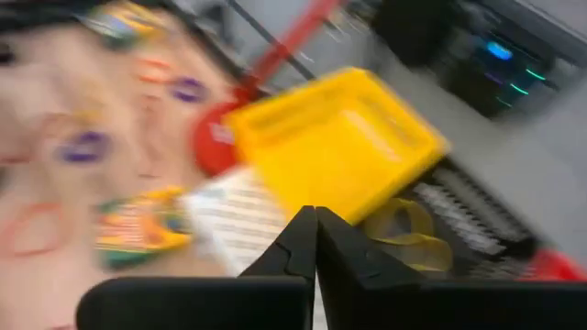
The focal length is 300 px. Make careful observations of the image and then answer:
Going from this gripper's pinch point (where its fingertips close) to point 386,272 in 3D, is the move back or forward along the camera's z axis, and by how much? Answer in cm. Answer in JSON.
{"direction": "back", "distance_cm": 4.9}

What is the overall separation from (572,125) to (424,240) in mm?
2777

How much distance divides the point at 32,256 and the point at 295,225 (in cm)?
36.3

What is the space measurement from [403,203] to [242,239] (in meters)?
0.152

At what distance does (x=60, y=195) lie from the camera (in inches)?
13.86

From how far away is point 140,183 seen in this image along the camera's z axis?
1.255 feet

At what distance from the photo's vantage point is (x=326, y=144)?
303 millimetres

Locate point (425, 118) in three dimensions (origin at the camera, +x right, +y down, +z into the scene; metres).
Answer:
(0.852, -0.305, 1.894)

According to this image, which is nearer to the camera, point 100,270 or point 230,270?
point 230,270

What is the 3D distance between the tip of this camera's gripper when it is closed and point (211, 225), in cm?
14.6

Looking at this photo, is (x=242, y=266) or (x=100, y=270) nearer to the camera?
(x=242, y=266)

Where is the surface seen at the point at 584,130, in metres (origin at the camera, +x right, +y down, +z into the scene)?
(2.165, -0.265, 2.184)

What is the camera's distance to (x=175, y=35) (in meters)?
0.560

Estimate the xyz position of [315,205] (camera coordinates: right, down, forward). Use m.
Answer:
(0.022, 0.035, 0.263)

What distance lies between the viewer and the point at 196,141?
40.8 cm

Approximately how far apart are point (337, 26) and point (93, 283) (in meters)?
2.383

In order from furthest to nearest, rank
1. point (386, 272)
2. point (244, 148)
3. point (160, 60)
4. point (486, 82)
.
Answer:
point (486, 82) → point (160, 60) → point (244, 148) → point (386, 272)

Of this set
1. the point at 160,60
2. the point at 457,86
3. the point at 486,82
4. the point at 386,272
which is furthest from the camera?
the point at 457,86

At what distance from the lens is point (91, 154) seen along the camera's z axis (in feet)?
1.270

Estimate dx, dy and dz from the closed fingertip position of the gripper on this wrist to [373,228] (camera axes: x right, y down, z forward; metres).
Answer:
(0.060, 0.035, 0.148)

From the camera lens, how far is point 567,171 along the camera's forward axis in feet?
6.164

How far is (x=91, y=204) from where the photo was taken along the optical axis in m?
0.354

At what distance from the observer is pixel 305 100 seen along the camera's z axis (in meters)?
0.271

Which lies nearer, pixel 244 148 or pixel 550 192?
pixel 244 148

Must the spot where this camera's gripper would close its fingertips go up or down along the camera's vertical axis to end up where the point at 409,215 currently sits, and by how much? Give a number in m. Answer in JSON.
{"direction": "down", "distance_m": 0.027}

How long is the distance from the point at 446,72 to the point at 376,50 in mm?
523

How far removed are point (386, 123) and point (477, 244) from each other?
13.7 centimetres
